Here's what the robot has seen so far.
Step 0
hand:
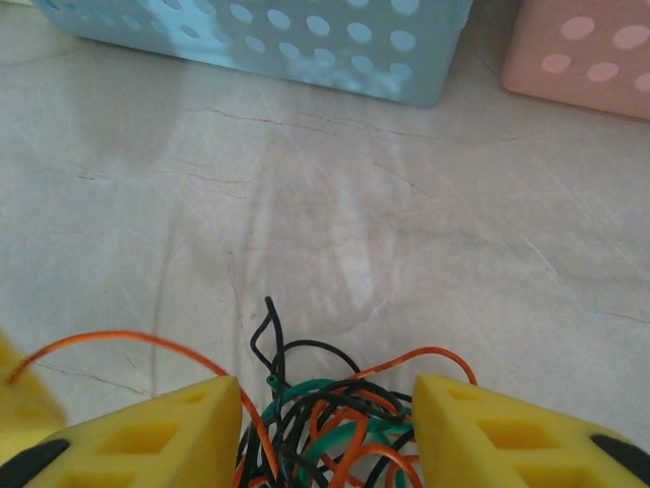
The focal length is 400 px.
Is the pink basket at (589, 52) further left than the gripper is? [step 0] Nope.
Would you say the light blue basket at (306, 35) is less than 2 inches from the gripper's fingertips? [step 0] Nope.
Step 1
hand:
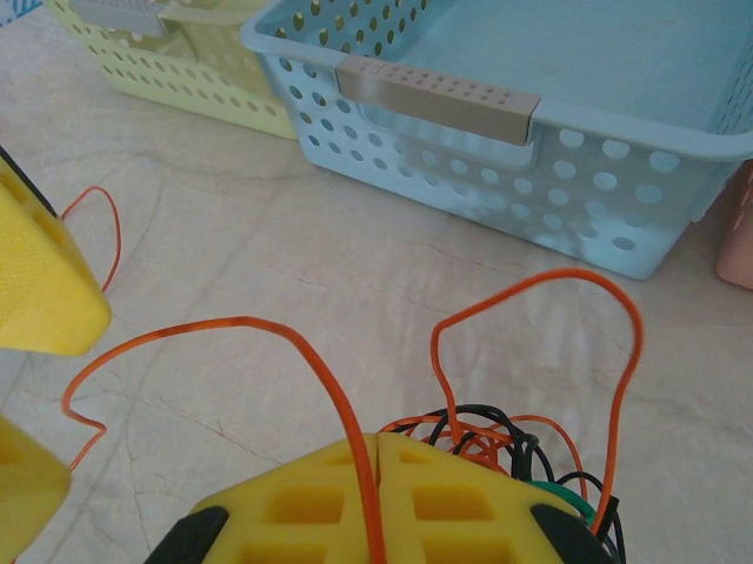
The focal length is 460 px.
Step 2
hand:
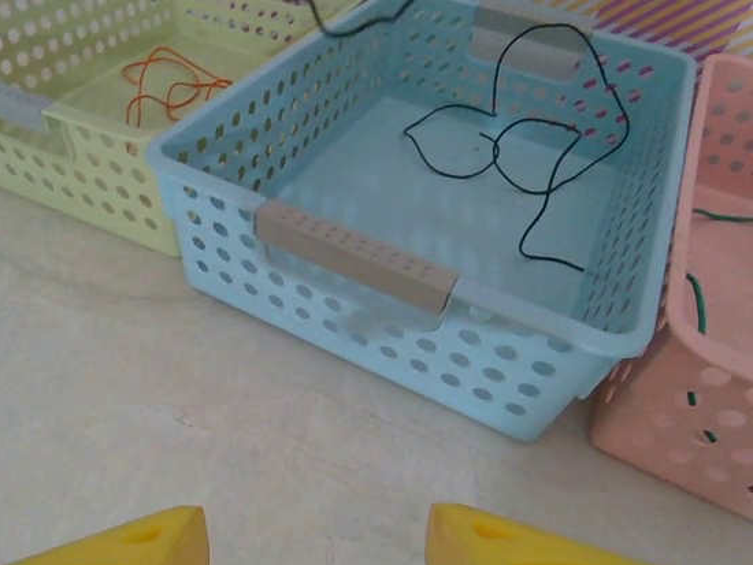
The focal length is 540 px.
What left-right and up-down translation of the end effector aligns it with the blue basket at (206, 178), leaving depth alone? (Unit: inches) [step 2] Left 1.7 inches, then up 1.3 inches.
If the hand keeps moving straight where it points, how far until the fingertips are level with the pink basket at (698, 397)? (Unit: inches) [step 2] Roughly 3.6 inches.
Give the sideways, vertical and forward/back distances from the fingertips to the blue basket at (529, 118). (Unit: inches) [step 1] Right 1.9 inches, then up 2.2 inches, then forward 3.5 inches.
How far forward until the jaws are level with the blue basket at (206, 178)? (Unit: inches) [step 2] Roughly 6.0 inches.
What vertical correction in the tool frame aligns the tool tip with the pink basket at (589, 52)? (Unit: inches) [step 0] Up 2.8 inches.
